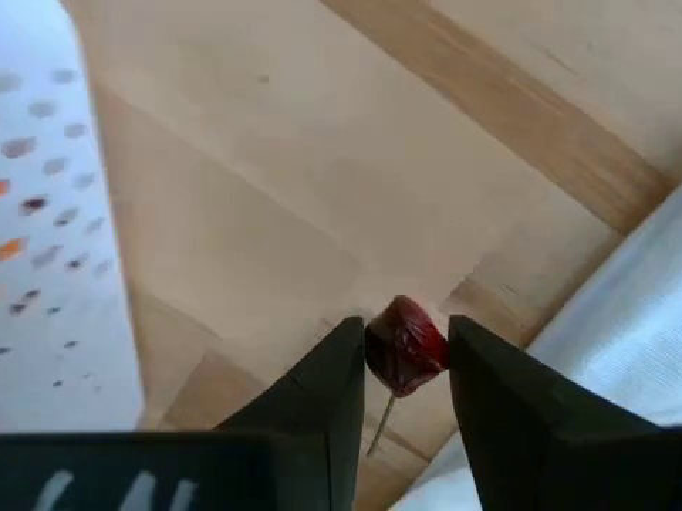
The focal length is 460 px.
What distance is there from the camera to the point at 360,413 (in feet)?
0.288

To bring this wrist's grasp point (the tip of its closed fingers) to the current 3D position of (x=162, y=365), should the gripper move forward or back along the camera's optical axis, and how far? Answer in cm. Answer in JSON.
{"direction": "forward", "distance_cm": 3.7}

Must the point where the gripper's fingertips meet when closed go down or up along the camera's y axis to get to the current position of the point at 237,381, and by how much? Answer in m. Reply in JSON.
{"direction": "down", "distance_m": 0.020}

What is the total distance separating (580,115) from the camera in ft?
0.318

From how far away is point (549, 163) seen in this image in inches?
4.03

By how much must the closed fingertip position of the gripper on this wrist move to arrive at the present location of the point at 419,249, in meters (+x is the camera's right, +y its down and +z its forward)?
(0.003, -0.020, 0.008)

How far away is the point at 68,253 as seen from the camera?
0.102m

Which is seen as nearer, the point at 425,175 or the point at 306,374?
the point at 306,374

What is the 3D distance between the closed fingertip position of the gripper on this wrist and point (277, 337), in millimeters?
44

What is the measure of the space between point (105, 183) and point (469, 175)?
0.290 ft

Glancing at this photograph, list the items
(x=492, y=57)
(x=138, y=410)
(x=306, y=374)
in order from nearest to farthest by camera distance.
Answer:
(x=306, y=374)
(x=492, y=57)
(x=138, y=410)

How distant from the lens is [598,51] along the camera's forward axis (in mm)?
92

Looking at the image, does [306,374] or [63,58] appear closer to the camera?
[306,374]

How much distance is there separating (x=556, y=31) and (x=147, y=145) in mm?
97

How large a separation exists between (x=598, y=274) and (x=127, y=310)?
12.3 centimetres

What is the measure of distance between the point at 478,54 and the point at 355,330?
0.209ft

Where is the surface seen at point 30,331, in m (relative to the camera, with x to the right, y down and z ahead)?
(-0.059, 0.014, 0.090)

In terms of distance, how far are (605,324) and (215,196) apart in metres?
0.100

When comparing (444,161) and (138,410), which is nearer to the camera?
(444,161)

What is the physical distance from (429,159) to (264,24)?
0.047 meters

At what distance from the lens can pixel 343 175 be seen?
0.365 feet

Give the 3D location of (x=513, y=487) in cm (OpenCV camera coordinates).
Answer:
(2.6, 3.5, 6.7)

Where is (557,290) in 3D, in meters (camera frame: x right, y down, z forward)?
(0.056, 0.009, 0.115)

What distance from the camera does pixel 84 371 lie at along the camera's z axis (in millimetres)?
109

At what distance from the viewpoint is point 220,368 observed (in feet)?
0.466

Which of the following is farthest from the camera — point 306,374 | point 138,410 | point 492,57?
point 138,410

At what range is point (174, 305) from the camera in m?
0.135
